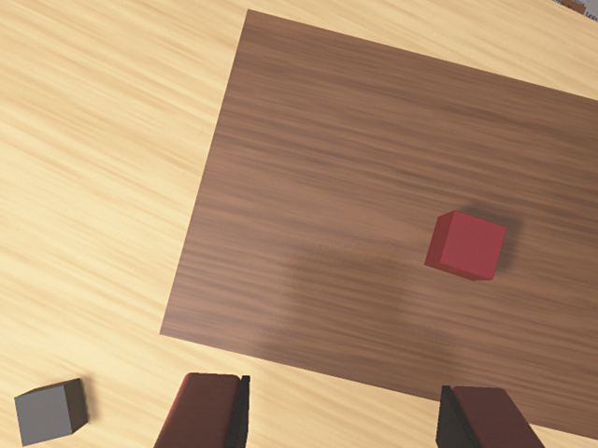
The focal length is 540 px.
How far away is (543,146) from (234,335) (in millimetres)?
252

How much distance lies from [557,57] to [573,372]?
0.22 meters

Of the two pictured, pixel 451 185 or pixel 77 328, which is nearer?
pixel 77 328

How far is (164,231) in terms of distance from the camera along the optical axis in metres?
0.36

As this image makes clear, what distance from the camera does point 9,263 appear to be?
13.87 inches

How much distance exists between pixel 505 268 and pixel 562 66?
15.4cm

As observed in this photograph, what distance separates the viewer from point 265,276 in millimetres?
361

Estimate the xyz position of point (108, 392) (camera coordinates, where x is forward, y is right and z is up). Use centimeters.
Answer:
(34.7, -12.2, -10.8)

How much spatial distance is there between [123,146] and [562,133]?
0.31m

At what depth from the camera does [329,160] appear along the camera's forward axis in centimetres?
37.3

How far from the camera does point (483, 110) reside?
0.38 m

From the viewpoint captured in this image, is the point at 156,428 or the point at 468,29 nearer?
the point at 156,428

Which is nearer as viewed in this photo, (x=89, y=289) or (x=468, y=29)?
(x=89, y=289)

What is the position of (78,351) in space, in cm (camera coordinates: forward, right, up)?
(34.9, -14.1, -8.2)

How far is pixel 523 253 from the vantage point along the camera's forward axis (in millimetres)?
374

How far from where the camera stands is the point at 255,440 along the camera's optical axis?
1.145ft

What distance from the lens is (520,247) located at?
0.37 metres
